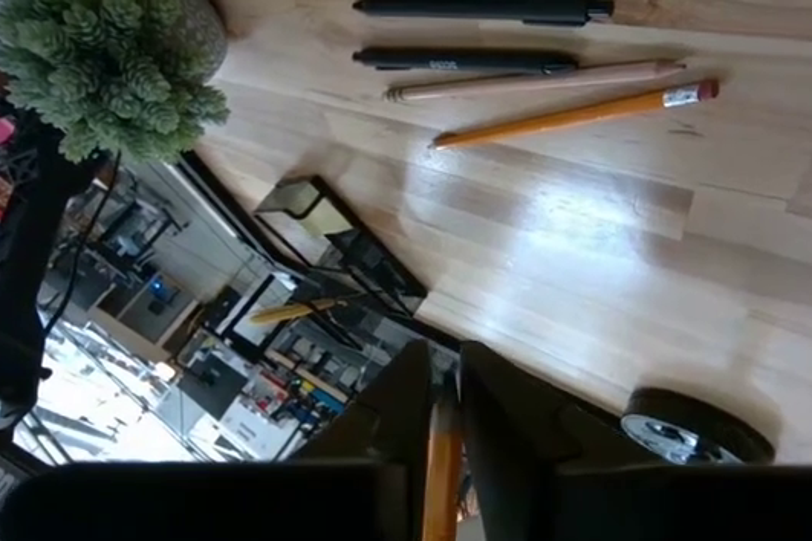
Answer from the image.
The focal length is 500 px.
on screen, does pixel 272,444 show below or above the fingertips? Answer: Pixel 272,444 appears below the fingertips in the photo.
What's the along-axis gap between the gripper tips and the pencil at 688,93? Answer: Close to 116 mm.
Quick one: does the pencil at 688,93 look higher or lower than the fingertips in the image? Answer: In the image, the pencil at 688,93 appears higher than the fingertips.
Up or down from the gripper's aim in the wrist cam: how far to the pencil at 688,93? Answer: 58 mm up in the wrist view.
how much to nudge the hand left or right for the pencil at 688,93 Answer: For the pencil at 688,93: 103 mm right.
